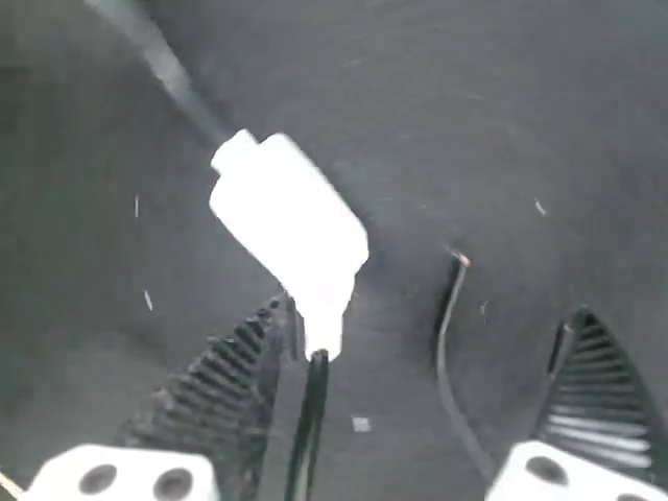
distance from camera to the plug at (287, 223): 6.1 inches.
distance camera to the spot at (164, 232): 6.7 inches.
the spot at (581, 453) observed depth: 3.0 inches.
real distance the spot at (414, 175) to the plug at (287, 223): 1.8 inches.
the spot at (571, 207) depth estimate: 6.5 inches.
